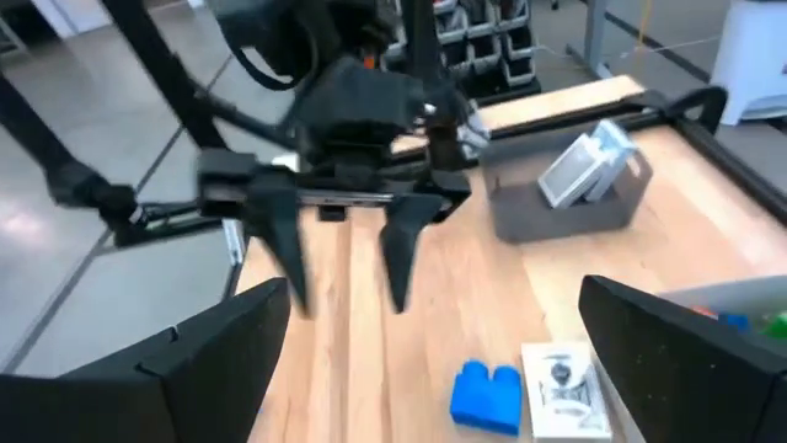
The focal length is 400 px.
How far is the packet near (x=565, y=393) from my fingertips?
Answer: 0.339 m
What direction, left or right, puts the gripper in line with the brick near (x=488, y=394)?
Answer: right
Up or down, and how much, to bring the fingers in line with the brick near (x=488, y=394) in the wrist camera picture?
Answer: down 0.231 m
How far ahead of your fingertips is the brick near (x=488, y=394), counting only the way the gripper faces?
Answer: 0.204 m
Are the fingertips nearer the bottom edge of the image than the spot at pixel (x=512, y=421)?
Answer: no
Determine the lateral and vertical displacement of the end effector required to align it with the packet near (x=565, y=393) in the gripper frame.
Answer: right 0.150 m; down 0.227 m
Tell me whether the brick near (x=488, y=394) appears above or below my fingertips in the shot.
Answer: below
